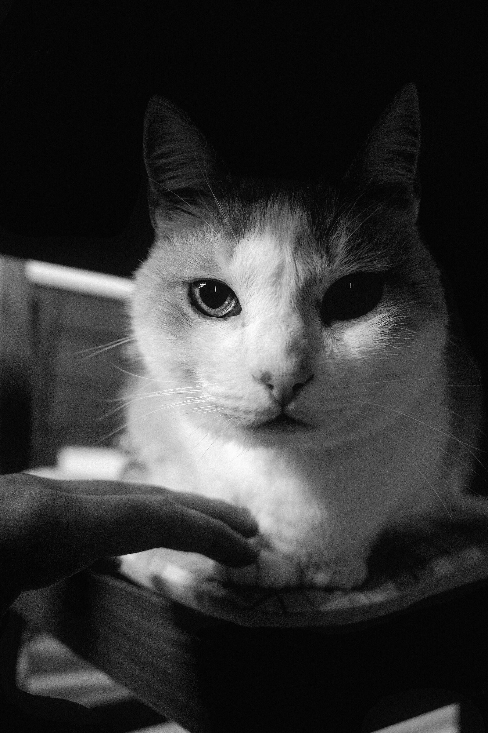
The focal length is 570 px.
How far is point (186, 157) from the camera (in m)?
0.271
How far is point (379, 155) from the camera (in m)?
0.271
